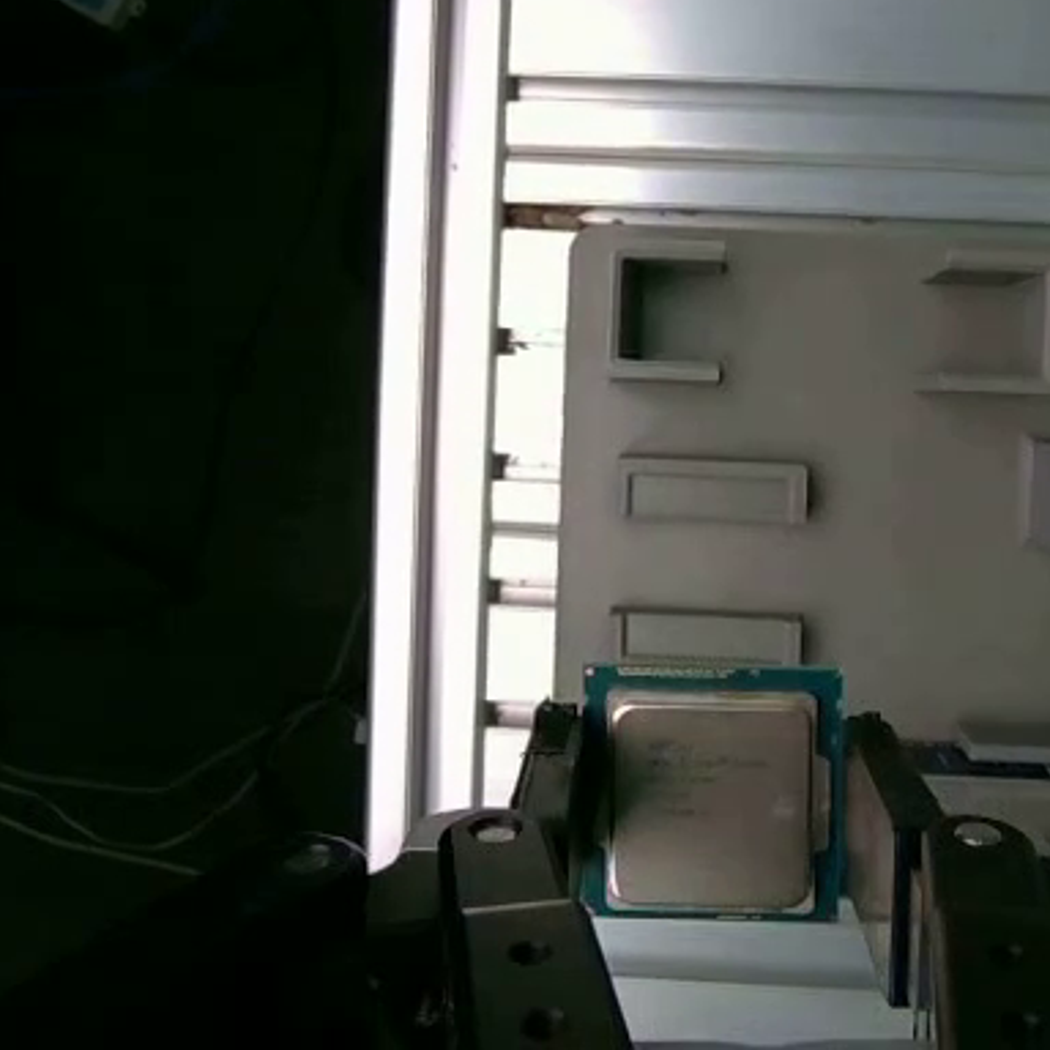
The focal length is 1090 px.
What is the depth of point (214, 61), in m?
1.18
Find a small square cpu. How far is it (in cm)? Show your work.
Position in the image: (723, 756)
Edge pixels: (712, 671), (712, 914)
Span in the image = 914 - 671 = 243 px
Physical span: about 3.5 cm
Distance = focal length * physical span / span in the image = 1090 * 3.5 / 243 = 15.7 cm
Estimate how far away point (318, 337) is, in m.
1.20
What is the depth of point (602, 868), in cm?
15.8
